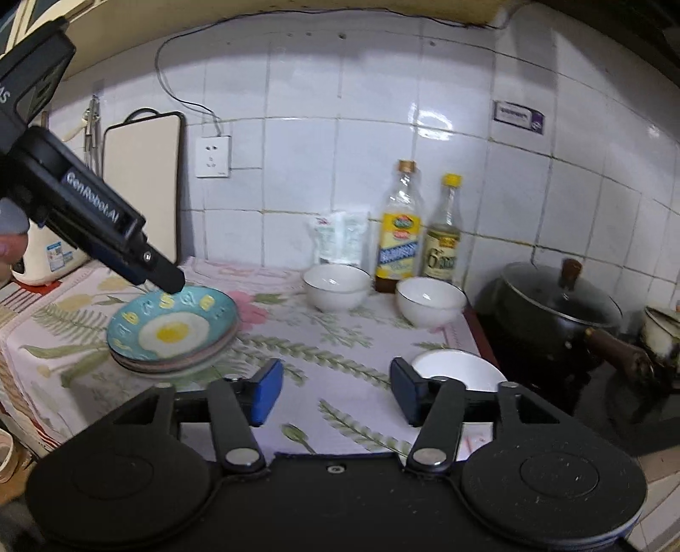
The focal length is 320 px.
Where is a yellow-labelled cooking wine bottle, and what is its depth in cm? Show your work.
Location: (398, 250)
Edges: (381, 224), (419, 229)
Apparent size = √((419 - 381)² + (229 - 224)²) = 38 px
Physical size ≈ 7.2 cm
Depth = focal length × physical size / apparent size = 320 × 7.2 / 38 = 60.6 cm
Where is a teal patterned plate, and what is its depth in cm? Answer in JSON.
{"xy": [159, 326], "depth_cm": 42.6}
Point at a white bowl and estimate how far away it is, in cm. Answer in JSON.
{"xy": [430, 309], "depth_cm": 46.2}
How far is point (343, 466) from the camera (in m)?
0.057
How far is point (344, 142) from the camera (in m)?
0.578
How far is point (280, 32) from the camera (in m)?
0.483
